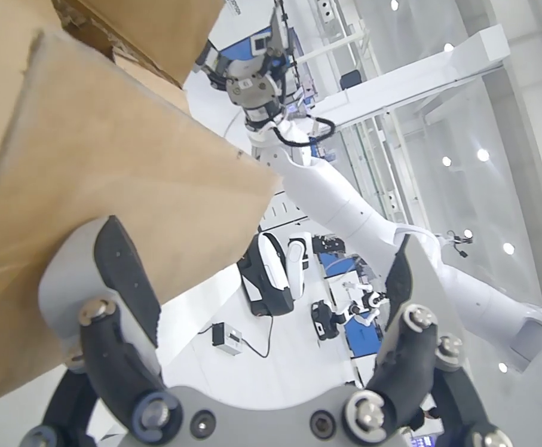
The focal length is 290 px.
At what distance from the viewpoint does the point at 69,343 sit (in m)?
0.080

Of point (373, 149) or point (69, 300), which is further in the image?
point (373, 149)

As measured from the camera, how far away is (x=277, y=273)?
2310 millimetres

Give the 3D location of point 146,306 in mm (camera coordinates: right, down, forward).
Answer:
(-43, 29, 96)

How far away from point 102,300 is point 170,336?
411mm

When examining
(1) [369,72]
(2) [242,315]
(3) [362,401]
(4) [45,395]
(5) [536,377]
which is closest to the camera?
(3) [362,401]

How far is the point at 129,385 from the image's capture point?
2.61 inches

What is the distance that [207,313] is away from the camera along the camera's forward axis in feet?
1.875

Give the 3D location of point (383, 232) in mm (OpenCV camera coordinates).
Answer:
(206, 16, 527)

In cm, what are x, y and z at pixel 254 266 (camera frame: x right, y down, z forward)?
(-12.6, 34.2, 229.3)

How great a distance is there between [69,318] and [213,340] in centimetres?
176.2

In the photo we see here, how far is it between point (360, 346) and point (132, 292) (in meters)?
5.381

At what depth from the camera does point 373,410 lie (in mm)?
61

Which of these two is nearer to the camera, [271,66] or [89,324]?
[89,324]

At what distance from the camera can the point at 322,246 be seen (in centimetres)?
241.6

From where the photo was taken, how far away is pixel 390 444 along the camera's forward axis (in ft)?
0.188

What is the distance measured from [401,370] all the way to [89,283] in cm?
8.8

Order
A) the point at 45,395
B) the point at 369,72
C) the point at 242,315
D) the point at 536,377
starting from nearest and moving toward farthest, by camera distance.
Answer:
the point at 45,395, the point at 536,377, the point at 242,315, the point at 369,72

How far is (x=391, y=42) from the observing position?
533.2 cm

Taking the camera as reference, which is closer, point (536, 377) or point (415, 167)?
point (536, 377)

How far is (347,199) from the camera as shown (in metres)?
0.517

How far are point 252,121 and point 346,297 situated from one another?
14.181 feet
